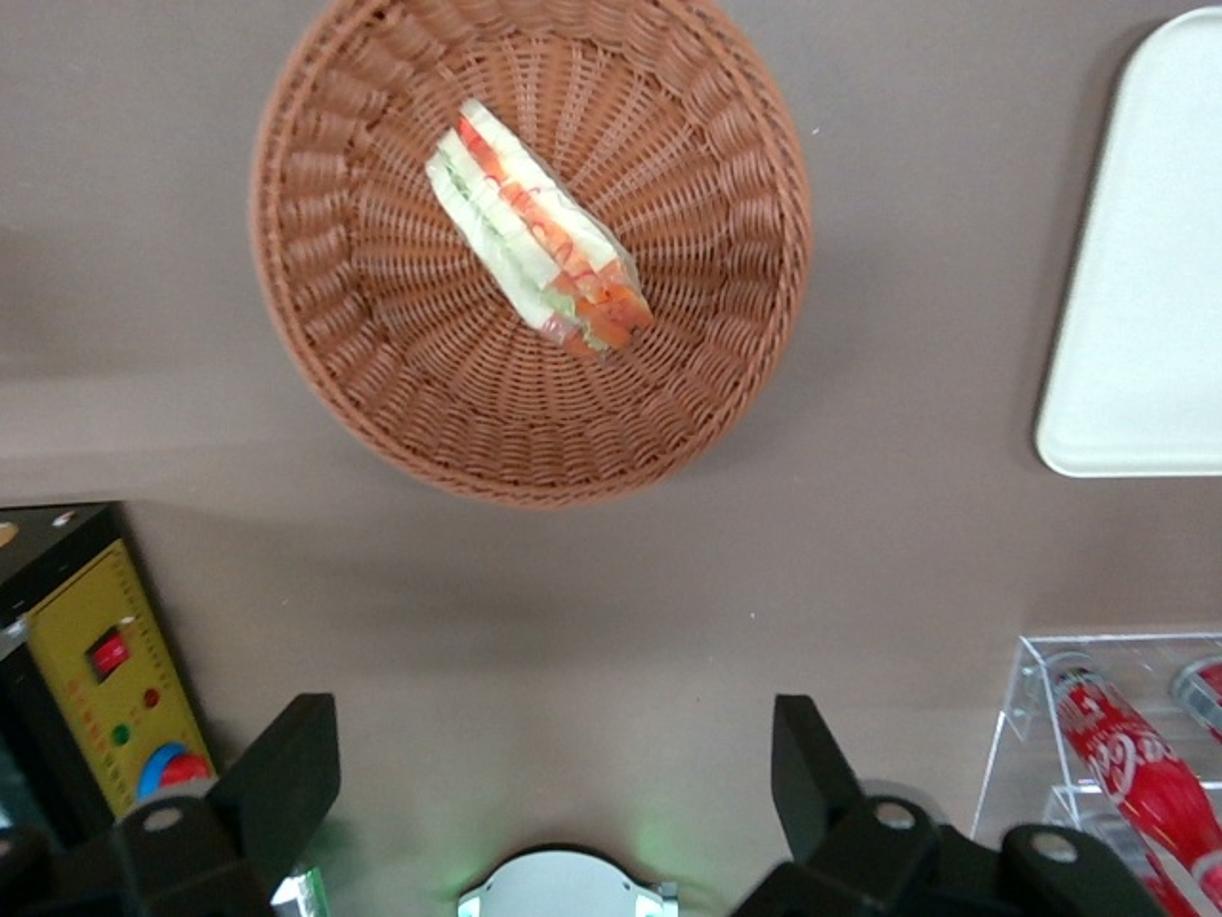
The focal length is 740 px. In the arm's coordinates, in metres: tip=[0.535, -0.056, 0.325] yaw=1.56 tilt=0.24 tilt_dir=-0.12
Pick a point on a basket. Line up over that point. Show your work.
Basket: at (652, 106)
Going straight down, the gripper lands at: (606, 352)
Error right in the image ≈ 0.027 m
Error up in the image ≈ 0.135 m
Image right, in the arm's axes = (cos(yaw), sin(yaw)) = (cos(1.56), sin(1.56)) = (0.011, 1.000)
Image up, in the arm's axes = (-sin(yaw), cos(yaw)) = (-1.000, 0.011)
Move = error right × image right + error up × image up = 0.027 × (0.011, 1.000) + 0.135 × (-1.000, 0.011) = (-0.135, 0.028) m
Goal = tip + move = (0.535, -0.056) + (-0.135, 0.028) = (0.400, -0.028) m
Length of the move = √((-0.135)² + 0.028²) = 0.138 m
Lined up already (within 0.02 m)? 0.138 ≥ 0.02, so no
